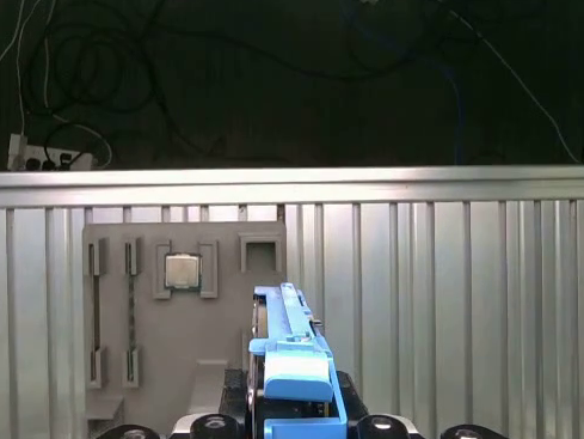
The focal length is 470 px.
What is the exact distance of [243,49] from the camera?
51.72 inches

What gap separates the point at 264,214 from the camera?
49.4 centimetres

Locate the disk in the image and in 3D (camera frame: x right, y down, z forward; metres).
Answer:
(293, 377), at (0.000, 0.041, 0.125)

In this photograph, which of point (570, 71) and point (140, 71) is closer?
point (140, 71)

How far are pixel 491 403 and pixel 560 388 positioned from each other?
0.262 feet

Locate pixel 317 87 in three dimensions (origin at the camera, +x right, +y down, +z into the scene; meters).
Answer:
(0.070, -0.373, 1.341)

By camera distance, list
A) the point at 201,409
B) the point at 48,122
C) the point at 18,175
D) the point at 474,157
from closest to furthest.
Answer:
the point at 201,409 → the point at 18,175 → the point at 48,122 → the point at 474,157

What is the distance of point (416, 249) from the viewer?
51.3 cm

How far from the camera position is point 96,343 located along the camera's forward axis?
46.1 centimetres

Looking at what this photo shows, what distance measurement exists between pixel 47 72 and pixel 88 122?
18.5cm

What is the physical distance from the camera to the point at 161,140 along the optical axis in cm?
129.8

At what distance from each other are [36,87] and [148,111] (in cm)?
32.3

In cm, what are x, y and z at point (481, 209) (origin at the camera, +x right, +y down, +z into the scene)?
(20.4, -1.1, 52.0)

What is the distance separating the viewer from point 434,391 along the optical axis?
0.518 m

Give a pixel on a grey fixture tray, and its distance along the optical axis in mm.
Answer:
(179, 311), 477 mm

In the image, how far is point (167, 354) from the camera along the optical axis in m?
0.478

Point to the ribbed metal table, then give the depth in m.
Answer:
(454, 299), 0.519 m

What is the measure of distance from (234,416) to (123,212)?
15.84 inches

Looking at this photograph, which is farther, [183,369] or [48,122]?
[48,122]

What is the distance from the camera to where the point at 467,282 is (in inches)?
20.47
